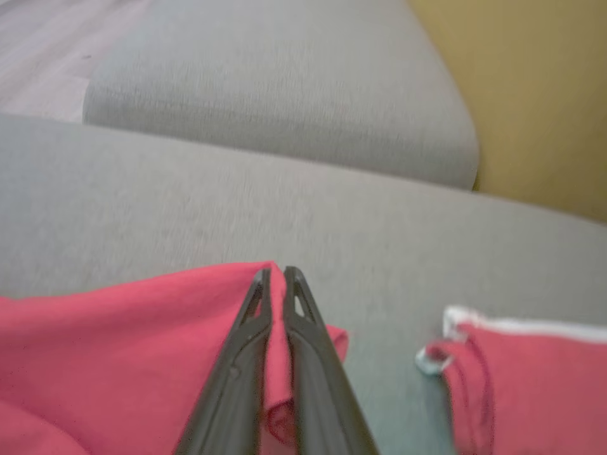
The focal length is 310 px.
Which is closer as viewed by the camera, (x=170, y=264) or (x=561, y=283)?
(x=170, y=264)

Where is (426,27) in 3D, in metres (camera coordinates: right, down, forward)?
(0.290, -0.473, 0.798)

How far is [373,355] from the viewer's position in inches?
6.52

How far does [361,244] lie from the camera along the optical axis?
0.22 meters

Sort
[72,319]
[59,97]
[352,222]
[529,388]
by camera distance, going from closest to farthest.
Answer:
1. [72,319]
2. [529,388]
3. [352,222]
4. [59,97]

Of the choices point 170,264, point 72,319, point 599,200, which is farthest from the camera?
point 599,200

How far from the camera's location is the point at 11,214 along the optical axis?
0.18m

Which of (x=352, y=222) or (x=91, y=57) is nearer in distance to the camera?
(x=352, y=222)

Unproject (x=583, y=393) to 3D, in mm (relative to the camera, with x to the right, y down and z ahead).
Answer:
(128, 76, 143)

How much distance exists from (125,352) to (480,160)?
528mm

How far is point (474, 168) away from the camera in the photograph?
1.516 ft

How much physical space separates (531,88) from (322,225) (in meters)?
0.39

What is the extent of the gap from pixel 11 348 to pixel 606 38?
545 mm

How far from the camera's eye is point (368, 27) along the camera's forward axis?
0.57 meters

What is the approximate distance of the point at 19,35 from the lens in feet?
3.59

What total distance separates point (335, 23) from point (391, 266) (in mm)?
491

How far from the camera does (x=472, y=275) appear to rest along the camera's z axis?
225 millimetres

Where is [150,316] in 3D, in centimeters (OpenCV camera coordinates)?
(-6.5, 3.8, 12.5)

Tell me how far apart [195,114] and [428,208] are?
291 mm

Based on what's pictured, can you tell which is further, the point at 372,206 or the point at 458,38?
the point at 458,38

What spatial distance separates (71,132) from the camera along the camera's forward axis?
253mm

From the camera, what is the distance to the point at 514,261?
0.25 metres

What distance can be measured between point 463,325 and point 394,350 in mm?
37
